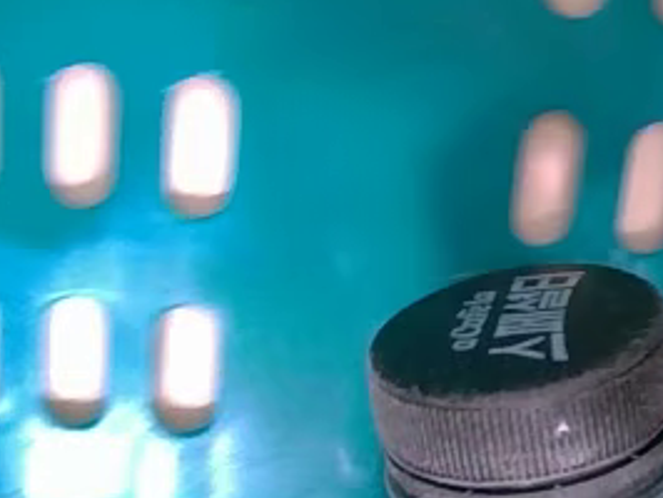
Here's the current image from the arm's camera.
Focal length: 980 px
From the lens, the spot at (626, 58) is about one hundred fifty millimetres away.
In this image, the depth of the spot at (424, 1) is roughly one hundred forty-seven millimetres.
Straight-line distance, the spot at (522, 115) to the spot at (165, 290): sixty-four millimetres.
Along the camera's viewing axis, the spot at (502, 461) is one hundred eight millimetres out.
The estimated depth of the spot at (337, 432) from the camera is one hundred sixty-eight millimetres.
